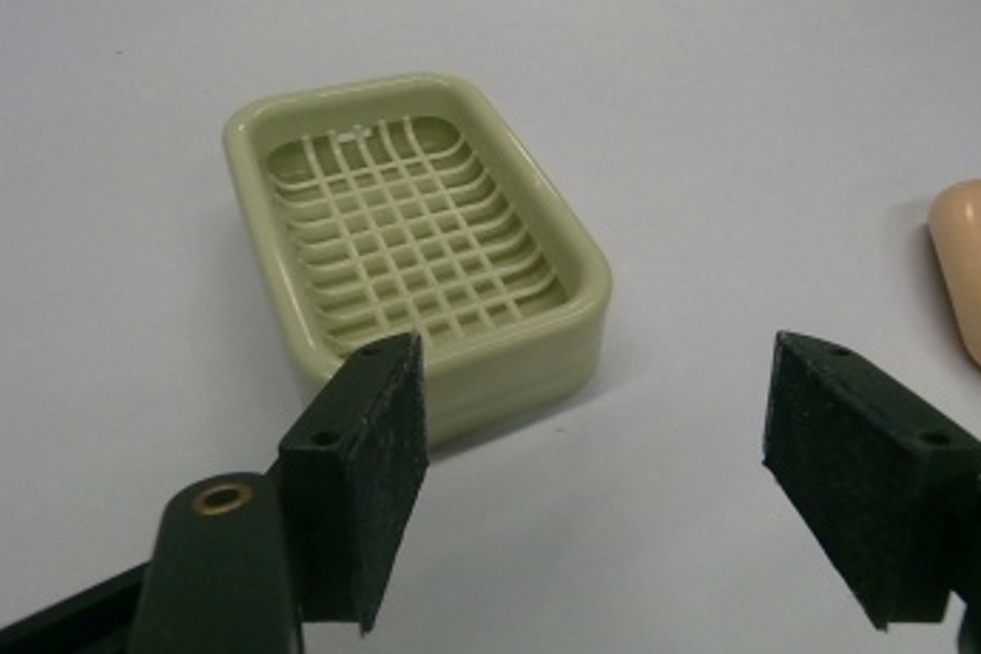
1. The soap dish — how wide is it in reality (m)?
The soap dish: about 0.084 m.
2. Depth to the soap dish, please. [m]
Somewhere near 0.185 m.
